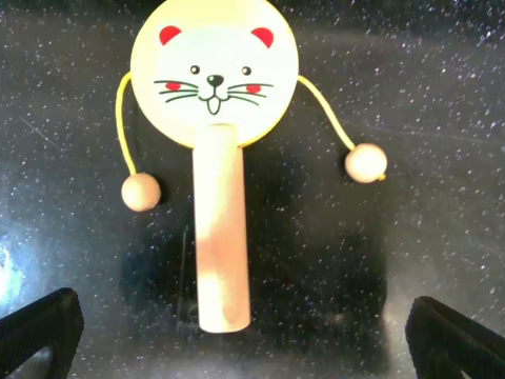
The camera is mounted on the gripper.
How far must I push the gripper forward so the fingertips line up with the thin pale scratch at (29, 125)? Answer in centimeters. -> Roughly 3.2cm ahead of the tips.
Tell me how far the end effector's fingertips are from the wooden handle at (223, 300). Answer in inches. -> Approximately 0.4in.
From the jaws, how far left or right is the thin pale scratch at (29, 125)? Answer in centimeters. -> Estimate: 7.0cm to the left.
